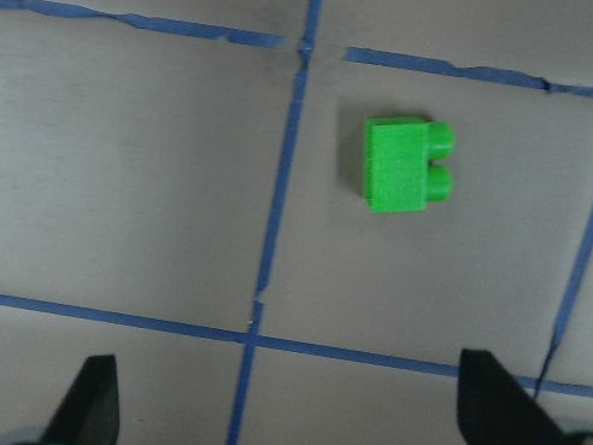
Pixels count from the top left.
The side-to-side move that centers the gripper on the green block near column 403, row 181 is 9.9 cm right.
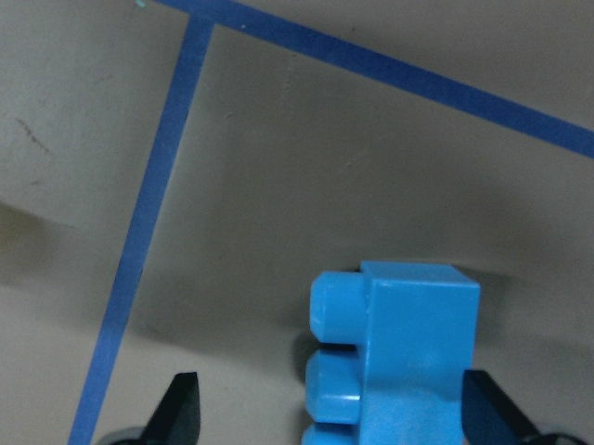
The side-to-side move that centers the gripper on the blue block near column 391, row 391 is 2.0 cm right.
